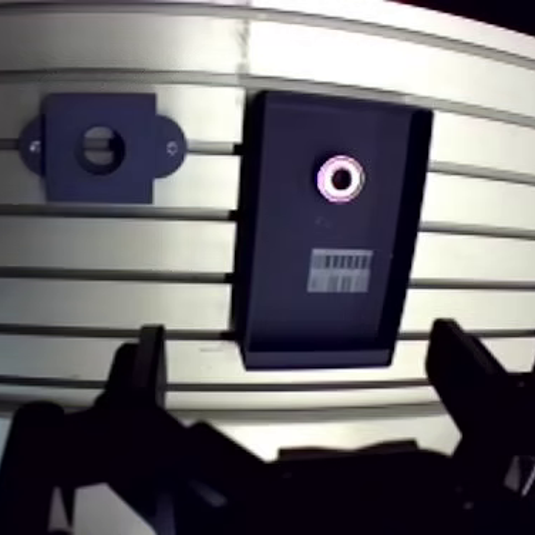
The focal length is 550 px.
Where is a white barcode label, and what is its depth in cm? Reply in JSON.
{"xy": [342, 271], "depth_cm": 42.1}
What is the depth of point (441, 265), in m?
0.433
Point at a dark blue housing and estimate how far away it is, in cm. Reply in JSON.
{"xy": [101, 147], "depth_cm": 37.3}
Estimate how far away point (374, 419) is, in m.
0.475
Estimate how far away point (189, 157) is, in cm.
38.7
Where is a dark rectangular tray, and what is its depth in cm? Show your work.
Pixel: (281, 306)
Opposite edges: (236, 228), (415, 241)
Apparent size = sqrt((415 - 236)^2 + (241 - 228)^2) = 179 px
True size: about 13.8 cm
Distance from the camera = focal length * true size / apparent size = 550 * 13.8 / 179 = 42.4 cm
